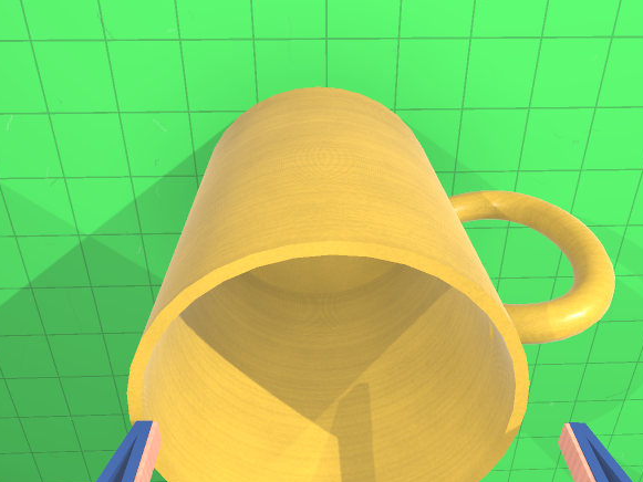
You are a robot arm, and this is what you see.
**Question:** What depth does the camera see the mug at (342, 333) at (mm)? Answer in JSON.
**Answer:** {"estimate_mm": 217}

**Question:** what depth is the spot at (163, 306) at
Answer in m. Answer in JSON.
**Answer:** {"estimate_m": 0.114}

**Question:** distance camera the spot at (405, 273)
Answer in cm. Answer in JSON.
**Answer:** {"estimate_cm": 22.4}

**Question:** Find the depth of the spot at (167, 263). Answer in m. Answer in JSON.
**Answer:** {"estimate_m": 0.237}

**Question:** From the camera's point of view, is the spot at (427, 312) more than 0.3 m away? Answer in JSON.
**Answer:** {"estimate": false}

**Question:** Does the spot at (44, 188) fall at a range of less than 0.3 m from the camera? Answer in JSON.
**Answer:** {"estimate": true}

